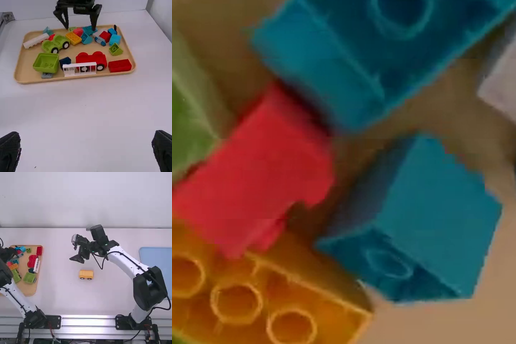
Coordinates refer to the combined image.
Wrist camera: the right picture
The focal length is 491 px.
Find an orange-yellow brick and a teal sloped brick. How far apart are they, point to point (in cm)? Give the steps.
Orange-yellow brick: at (237, 306), depth ≈ 12.7 cm
Teal sloped brick: at (413, 219), depth ≈ 11.4 cm
Offset in the image plane ≈ 5.0 cm
Depth offset = 12.7 − 11.4 = 1.3 cm
Straight-line distance = √(offset in the image plane² + depth offset²) = √(5.0² + 1.3²) = 5.2 cm
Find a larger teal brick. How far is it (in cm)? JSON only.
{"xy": [398, 0], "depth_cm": 10.4}
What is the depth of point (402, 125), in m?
0.133
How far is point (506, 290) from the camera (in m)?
0.156
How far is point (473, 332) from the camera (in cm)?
16.1
